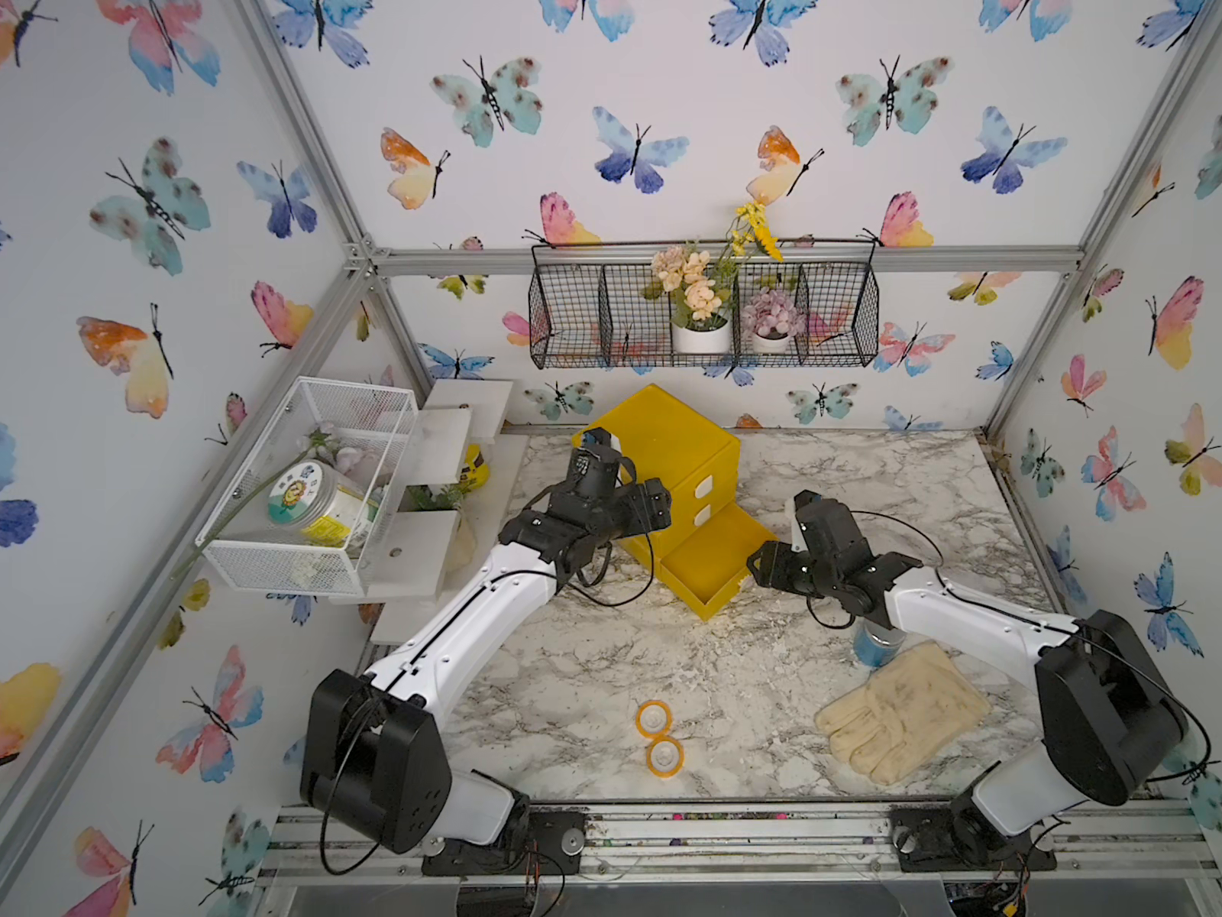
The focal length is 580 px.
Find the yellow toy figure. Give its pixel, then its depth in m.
(475, 469), 1.079 m
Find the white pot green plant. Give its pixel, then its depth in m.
(416, 498), 0.966 m
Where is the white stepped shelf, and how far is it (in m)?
(456, 500), 0.958 m
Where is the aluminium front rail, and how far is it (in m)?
(819, 838), 0.769 m
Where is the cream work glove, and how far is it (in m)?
(882, 724), 0.847 m
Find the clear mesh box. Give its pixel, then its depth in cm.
(350, 445), 76.2 cm
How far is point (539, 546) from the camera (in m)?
0.570
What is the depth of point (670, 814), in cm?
78.3
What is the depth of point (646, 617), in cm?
96.4
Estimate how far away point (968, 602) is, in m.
0.539
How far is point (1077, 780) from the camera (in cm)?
47.5
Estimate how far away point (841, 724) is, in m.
0.849
